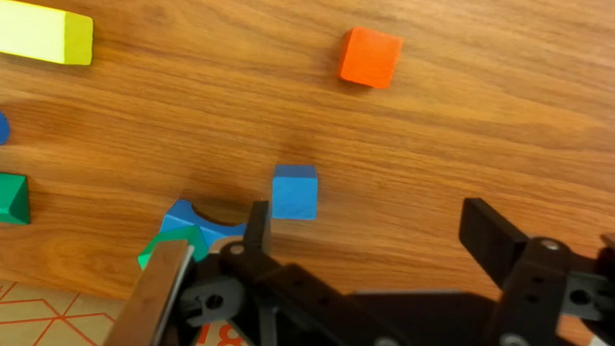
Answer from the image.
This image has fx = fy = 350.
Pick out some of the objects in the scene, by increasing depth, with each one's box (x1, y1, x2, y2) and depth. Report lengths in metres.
1. orange cube: [338, 27, 403, 88], 0.201 m
2. yellow rectangular block: [0, 0, 93, 65], 0.202 m
3. blue cube: [272, 165, 318, 220], 0.210 m
4. green triangular block: [137, 225, 209, 269], 0.229 m
5. blue arch block: [160, 199, 246, 247], 0.241 m

